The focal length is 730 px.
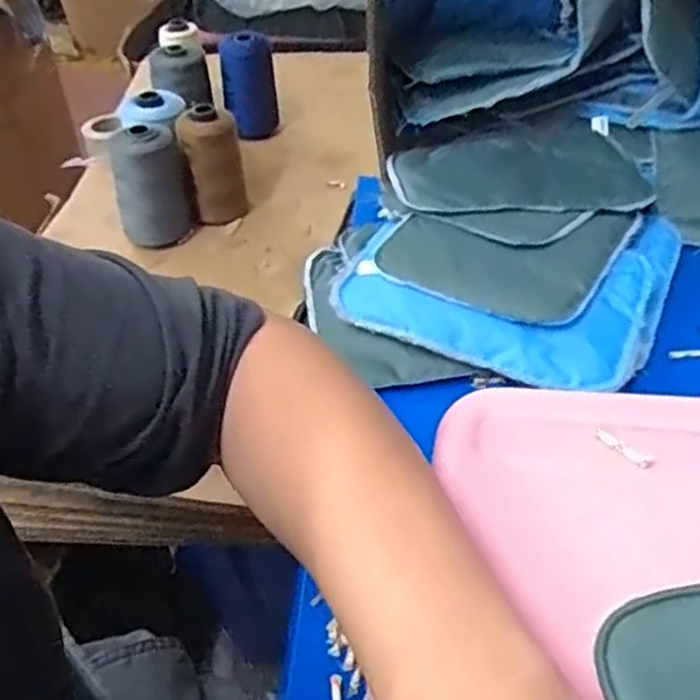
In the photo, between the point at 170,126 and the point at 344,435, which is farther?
the point at 170,126

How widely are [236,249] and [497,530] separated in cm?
47.7

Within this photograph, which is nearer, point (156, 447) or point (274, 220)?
point (156, 447)

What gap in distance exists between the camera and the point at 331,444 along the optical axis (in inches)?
11.26

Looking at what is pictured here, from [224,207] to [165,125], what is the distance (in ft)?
0.33

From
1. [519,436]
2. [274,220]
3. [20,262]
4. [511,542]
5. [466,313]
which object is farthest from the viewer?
[274,220]

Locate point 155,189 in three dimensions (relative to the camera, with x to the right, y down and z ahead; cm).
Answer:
(-19.5, -16.1, 72.0)

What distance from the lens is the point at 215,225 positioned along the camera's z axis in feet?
2.48

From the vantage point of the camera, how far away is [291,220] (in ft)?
2.52

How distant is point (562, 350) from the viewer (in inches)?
21.30

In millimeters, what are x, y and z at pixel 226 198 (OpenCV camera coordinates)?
(-126, -155, 735)

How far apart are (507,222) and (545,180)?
0.255 ft

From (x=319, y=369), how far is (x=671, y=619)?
0.17 meters

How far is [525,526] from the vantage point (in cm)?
32.6

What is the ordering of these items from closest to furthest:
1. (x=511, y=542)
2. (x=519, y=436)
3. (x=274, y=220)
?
(x=511, y=542)
(x=519, y=436)
(x=274, y=220)

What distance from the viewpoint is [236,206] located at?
0.75 m

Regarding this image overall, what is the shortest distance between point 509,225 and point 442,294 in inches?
3.54

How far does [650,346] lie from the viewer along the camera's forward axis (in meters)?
0.56

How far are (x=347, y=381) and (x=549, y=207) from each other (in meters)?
0.37

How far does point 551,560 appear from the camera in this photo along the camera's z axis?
31.1 cm

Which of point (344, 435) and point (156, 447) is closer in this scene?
point (344, 435)

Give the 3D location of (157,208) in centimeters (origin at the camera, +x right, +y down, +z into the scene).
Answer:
(-20.0, -14.7, 74.8)

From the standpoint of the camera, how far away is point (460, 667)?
0.22 meters
